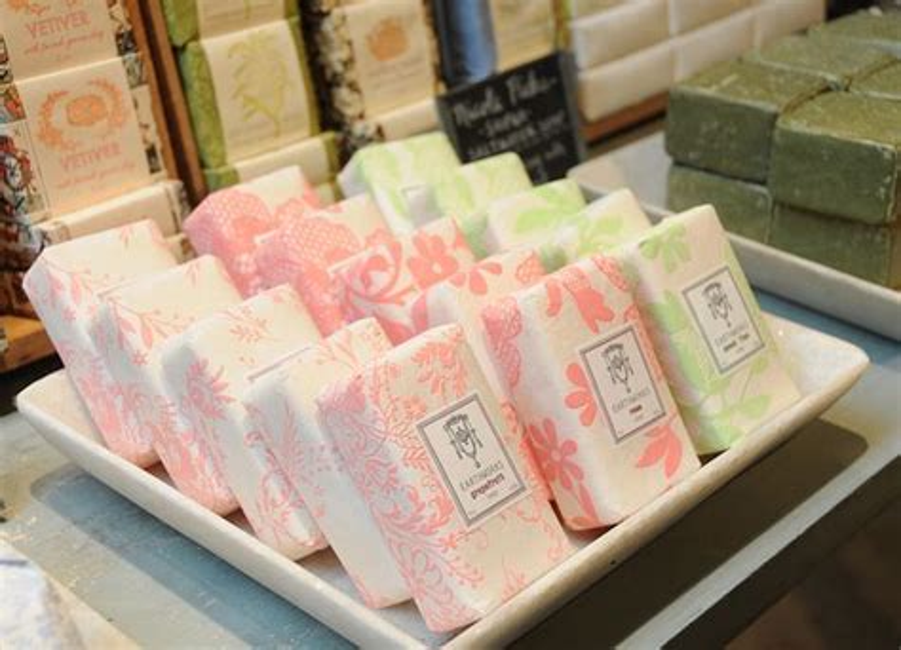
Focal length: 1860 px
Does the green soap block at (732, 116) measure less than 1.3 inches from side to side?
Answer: no
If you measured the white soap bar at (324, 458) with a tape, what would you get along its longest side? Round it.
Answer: about 3 inches
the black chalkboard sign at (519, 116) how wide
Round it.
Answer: about 3 inches
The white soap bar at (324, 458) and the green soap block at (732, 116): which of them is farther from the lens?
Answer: the green soap block
